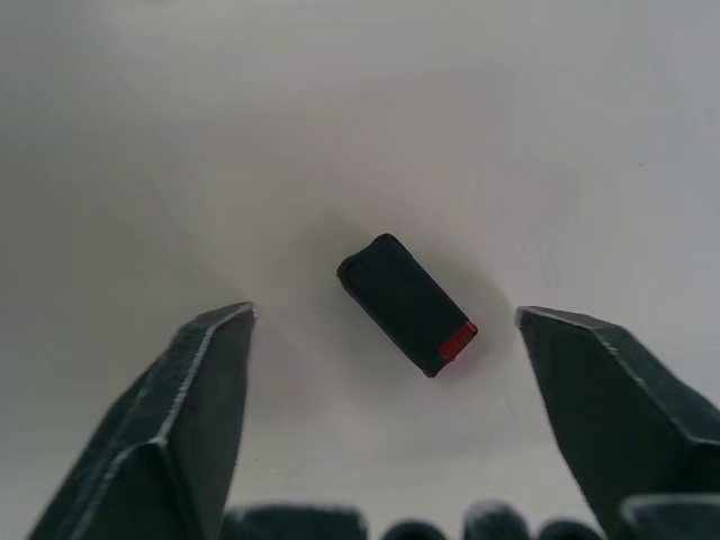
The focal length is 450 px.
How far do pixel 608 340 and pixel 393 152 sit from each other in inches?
2.68

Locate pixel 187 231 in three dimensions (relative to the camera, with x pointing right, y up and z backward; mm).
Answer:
(-41, 9, -107)

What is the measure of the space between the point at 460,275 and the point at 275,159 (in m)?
0.06

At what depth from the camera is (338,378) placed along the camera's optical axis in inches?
4.12

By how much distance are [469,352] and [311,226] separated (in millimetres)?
50

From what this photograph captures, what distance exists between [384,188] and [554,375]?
59 millimetres

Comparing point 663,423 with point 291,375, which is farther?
point 291,375

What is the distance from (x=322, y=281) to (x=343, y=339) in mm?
15

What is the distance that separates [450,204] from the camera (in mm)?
115

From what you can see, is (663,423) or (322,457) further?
(322,457)

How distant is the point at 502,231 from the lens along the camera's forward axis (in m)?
0.12

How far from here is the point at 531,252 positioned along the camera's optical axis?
0.11 meters

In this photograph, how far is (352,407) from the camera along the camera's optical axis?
104mm

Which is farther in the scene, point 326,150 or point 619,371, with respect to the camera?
point 326,150

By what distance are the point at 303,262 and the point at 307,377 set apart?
27 millimetres

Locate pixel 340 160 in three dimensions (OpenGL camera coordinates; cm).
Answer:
(-0.4, 2.8, -11.4)

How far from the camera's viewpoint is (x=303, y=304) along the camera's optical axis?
107 millimetres

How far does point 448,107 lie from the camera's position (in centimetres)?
11.9

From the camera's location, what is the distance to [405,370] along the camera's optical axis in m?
0.11

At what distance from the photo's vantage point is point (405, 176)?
0.12 metres

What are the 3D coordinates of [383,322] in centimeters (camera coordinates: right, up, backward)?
(0.6, -1.2, -10.2)
